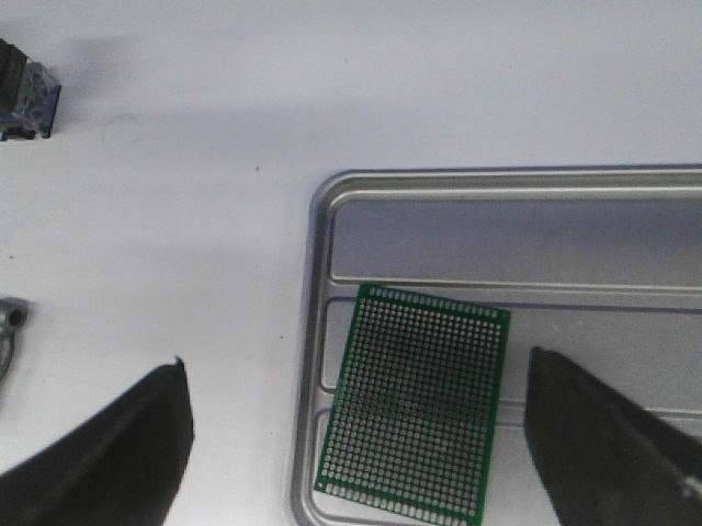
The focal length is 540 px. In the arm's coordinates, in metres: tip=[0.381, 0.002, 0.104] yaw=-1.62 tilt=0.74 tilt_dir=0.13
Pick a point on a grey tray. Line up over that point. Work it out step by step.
Grey tray: at (588, 251)
Where the gripper would land: (402, 423)
Gap right in the image ≈ 0.077 m
Gap up in the image ≈ 0.063 m
Image right, in the arm's axes = (cos(yaw), sin(yaw)) = (cos(-1.62), sin(-1.62)) = (-0.049, -0.999)
Image up, in the arm's axes = (-sin(yaw), cos(yaw)) = (0.999, -0.049)
Move = gap right × image right + gap up × image up = 0.077 × (-0.049, -0.999) + 0.063 × (0.999, -0.049) = (0.059, -0.080) m
New position = tip + move = (0.381, 0.002) + (0.059, -0.080) = (0.440, -0.078) m
Length of the move = √(0.059² + (-0.080)²) = 0.099 m
Already lined up (within 0.02 m)? 0.099 ≥ 0.02, so no
